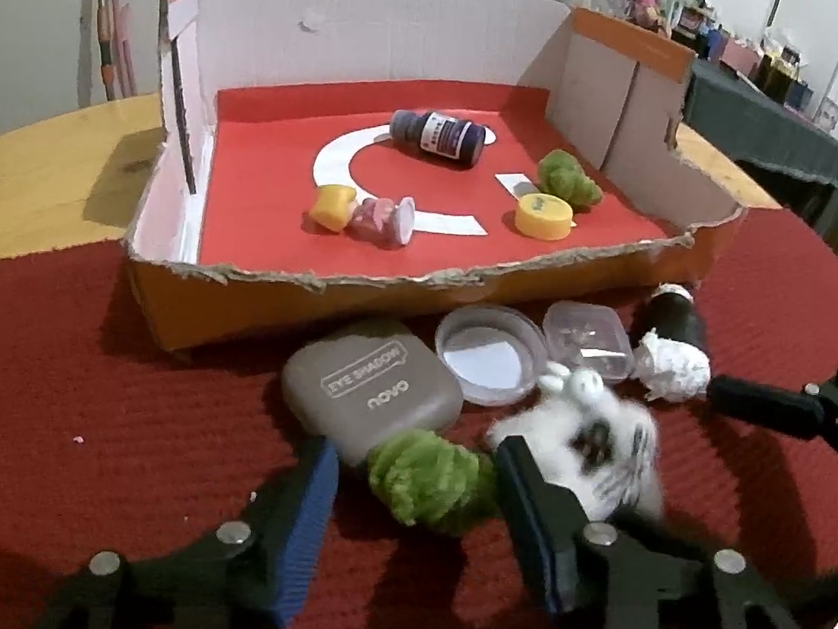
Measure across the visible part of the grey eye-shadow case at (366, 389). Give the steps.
Actual size ≈ 4.9 cm
Endpoints: (298, 420), (439, 358)
Apparent size = √((439 - 298)² + (420 - 358)²) = 154 px
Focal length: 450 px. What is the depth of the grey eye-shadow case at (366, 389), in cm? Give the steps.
Distance from the camera = focal length × actual size / apparent size = 450 × 4.9 / 154 = 14.3 cm
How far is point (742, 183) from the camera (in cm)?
38.7
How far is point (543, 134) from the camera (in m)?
0.319
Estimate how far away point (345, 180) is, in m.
0.239
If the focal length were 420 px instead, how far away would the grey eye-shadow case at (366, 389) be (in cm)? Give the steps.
Distance from the camera = focal length × actual size / apparent size = 420 × 4.9 / 154 = 13.4 cm
